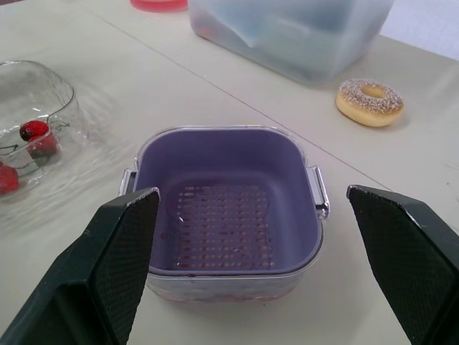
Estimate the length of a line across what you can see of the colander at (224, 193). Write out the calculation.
True size ~ 14.9 cm
Opposite edges: (223, 127), (227, 299)
Size in the image = sqrt((227 - 223)**2 + (299 - 127)**2) = 172 px
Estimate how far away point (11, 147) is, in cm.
35.0
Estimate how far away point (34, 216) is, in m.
0.288
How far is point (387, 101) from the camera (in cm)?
37.9
